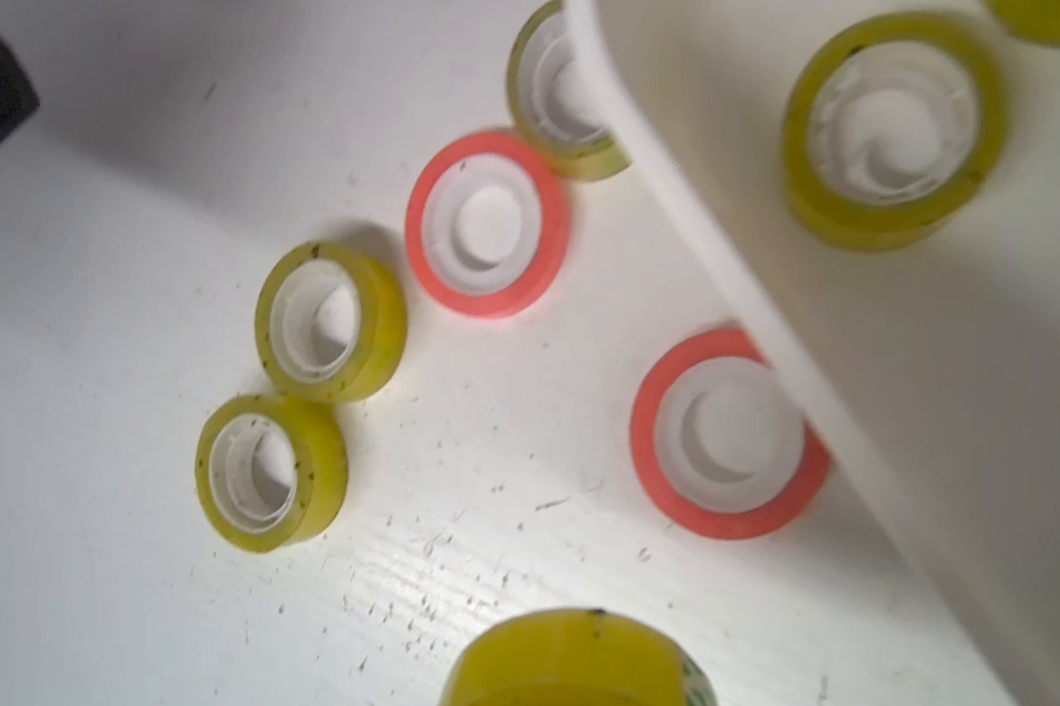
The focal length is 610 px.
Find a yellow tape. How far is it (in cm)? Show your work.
Position in the image: (261, 509)
Endpoints: (195, 474), (347, 474)
Apparent size = 347 - 195 = 152 px
Real size ~ 5.1 cm
Depth = focal length * real size / apparent size = 610 * 5.1 / 152 = 20.5 cm
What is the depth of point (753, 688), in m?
0.174
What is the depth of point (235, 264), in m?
0.222
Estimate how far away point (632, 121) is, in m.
0.113
